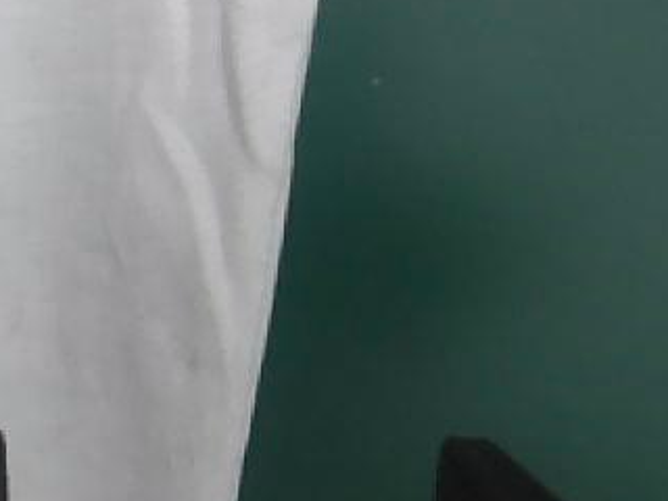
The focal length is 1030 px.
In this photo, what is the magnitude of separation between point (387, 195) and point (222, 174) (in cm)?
2.9

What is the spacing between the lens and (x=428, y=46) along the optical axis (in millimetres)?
177

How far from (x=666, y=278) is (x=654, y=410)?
24 mm

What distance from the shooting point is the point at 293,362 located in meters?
0.187

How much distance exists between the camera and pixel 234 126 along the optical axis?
6.98 inches

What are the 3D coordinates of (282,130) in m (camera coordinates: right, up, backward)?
(-0.009, 0.021, -0.178)

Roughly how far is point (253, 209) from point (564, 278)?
0.055m

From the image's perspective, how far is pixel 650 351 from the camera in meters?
0.189

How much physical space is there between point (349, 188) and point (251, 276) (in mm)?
23

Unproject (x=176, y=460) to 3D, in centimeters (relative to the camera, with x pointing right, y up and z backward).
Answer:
(-2.9, -3.9, -19.0)

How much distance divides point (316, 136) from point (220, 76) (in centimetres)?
2.0

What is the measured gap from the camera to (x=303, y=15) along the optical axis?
174 millimetres

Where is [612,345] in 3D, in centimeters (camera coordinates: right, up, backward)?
(4.8, -1.7, -18.9)

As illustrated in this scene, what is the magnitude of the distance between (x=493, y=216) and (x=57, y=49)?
8.1cm

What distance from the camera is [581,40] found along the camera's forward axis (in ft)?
0.582

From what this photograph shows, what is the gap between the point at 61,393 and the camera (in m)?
0.187

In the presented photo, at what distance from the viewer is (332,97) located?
0.583 ft

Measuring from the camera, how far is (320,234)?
183 millimetres
